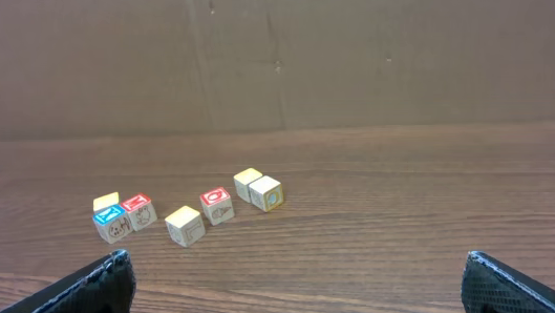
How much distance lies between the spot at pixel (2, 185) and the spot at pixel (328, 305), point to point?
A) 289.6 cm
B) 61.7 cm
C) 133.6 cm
B
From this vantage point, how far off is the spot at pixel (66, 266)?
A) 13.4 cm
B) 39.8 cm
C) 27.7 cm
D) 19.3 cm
B
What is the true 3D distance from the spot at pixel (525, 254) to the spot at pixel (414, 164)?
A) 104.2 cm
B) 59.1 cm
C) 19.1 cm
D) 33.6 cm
C
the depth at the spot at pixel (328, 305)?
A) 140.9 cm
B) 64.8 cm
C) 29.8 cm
C
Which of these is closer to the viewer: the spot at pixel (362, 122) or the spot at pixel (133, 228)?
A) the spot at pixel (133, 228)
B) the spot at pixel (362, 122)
A
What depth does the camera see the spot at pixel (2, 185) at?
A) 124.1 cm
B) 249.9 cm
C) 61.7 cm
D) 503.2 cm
C
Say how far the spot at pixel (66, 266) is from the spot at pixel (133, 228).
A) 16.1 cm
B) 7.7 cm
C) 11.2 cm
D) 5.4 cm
B
